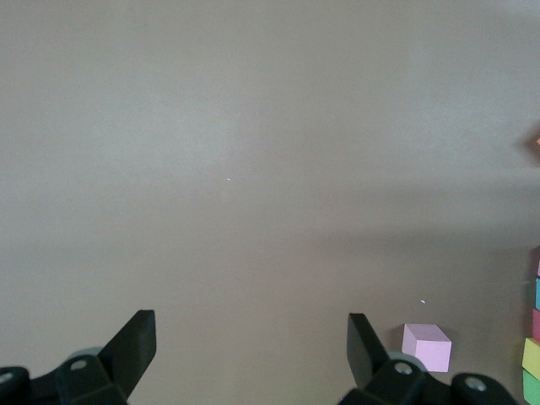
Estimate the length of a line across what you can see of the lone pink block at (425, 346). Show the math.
Physical size ≈ 8.2 cm
Edges: (402, 344), (450, 350)
Size in pixels = √((450 - 402)² + (350 - 344)²) = 48 px
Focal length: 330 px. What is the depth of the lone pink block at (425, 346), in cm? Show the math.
Distance = focal length × physical size / size in pixels = 330 × 8.2 / 48 = 56.4 cm
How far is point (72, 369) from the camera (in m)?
0.101
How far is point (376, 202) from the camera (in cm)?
60.1
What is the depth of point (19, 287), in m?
0.649
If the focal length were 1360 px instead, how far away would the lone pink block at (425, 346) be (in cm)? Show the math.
Distance = focal length × physical size / size in pixels = 1360 × 8.2 / 48 = 232.3 cm
